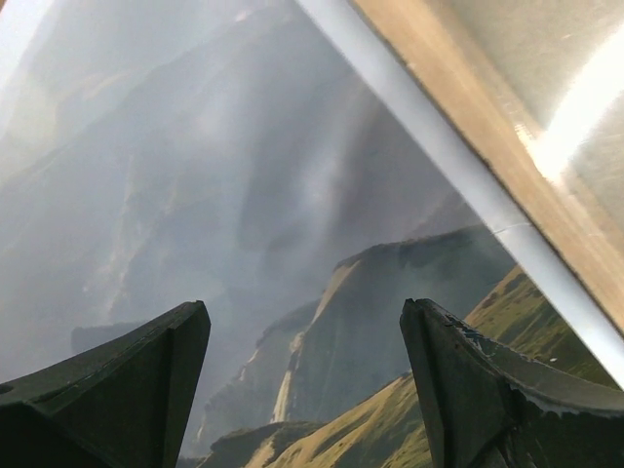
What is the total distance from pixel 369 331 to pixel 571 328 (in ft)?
0.262

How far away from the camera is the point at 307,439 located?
21.7 centimetres

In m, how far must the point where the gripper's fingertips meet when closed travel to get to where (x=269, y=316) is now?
0.045

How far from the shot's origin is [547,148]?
0.442 ft

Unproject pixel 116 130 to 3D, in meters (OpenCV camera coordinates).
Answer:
(-0.076, -0.041, 0.167)

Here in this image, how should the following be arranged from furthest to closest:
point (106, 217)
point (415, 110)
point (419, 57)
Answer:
1. point (106, 217)
2. point (415, 110)
3. point (419, 57)

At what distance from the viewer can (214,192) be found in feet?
0.552

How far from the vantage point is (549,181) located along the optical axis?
0.408 feet

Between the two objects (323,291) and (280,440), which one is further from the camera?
(280,440)

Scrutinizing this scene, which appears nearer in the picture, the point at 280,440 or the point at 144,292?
the point at 144,292

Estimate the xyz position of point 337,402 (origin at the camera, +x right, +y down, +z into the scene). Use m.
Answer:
(0.013, 0.081, 0.201)

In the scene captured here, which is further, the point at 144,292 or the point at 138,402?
the point at 144,292

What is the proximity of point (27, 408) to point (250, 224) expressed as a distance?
11.4cm

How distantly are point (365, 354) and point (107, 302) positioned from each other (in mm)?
127

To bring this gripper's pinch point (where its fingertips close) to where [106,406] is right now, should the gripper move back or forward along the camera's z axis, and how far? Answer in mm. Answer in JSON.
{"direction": "back", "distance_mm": 65}

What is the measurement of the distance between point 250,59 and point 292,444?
187mm

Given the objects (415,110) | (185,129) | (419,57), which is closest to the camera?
(419,57)

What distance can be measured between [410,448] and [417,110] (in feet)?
0.530

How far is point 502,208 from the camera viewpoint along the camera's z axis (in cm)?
14.5

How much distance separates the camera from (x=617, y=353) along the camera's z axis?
0.518 ft

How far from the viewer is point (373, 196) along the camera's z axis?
0.154 m

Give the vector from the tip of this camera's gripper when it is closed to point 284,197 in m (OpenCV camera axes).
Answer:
(-0.009, -0.040, 0.014)

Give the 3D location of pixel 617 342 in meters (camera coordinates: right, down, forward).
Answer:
(0.119, 0.042, 0.156)

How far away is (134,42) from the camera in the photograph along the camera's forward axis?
0.151 m

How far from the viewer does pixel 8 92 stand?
6.69 inches

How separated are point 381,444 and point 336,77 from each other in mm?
173

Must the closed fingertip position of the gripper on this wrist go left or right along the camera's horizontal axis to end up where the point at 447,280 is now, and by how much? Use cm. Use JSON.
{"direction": "right", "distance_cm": 5.4}
